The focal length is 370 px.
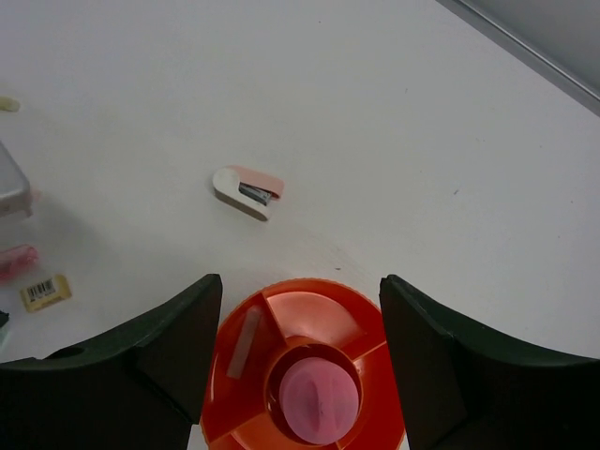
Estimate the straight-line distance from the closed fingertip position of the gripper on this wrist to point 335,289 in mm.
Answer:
131

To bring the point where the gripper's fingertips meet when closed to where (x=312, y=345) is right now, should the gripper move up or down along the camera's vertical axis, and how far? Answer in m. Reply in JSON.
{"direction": "down", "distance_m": 0.053}

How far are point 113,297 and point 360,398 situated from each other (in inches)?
9.56

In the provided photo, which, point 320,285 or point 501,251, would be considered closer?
point 320,285

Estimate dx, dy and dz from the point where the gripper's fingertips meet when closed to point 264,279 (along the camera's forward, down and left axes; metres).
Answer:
(0.211, 0.027, 0.038)

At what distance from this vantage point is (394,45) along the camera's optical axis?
458 mm

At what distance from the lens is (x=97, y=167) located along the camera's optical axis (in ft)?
1.19

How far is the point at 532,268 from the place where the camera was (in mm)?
405

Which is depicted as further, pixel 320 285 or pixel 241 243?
pixel 241 243

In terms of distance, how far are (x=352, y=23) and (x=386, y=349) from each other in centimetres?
39.2

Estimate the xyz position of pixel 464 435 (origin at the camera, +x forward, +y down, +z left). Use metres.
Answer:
(0.074, 0.042, -0.032)

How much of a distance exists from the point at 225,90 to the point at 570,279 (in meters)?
0.44

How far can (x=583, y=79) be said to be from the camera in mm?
514

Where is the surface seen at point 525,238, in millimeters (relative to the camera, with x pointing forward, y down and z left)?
(413, 10, -247)

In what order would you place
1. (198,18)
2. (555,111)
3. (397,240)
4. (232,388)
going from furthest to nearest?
1. (555,111)
2. (198,18)
3. (397,240)
4. (232,388)

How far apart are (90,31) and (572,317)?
0.61m

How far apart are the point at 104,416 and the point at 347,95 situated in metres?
0.42

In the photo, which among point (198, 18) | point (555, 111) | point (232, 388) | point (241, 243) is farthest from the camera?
point (555, 111)

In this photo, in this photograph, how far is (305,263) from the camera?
0.37 meters

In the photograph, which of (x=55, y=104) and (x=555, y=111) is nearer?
(x=55, y=104)

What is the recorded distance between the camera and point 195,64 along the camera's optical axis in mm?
410

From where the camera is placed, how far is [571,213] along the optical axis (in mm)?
431

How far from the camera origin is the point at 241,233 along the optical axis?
368 millimetres

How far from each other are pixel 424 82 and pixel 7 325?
0.50 m

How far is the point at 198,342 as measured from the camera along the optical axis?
0.12m

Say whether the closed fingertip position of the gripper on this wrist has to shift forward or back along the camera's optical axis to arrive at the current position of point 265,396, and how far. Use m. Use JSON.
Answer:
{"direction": "forward", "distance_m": 0.076}

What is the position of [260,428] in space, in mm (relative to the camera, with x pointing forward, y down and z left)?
(253, 138, 32)
